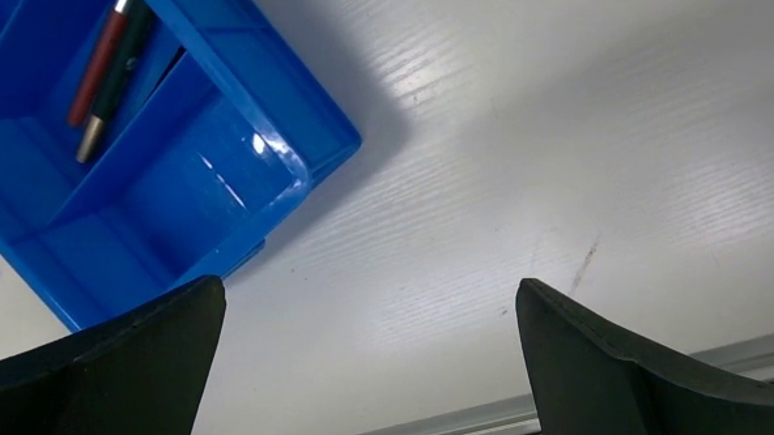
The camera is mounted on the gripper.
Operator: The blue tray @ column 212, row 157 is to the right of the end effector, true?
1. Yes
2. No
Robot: 2
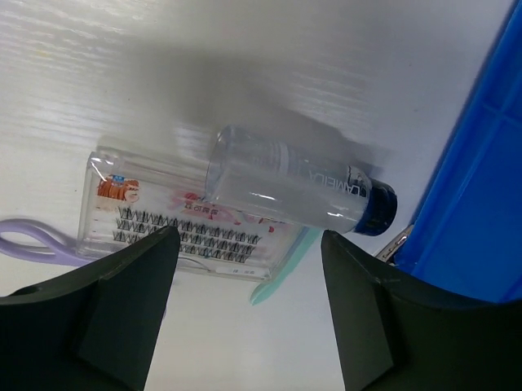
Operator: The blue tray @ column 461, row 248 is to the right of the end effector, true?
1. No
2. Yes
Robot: 2
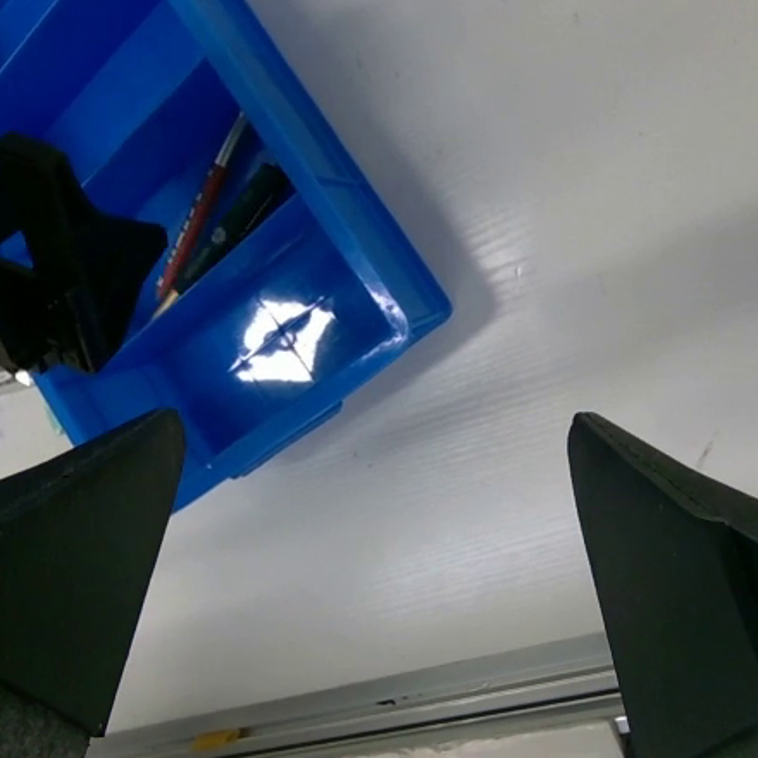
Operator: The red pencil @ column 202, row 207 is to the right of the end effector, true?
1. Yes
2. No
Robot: 2
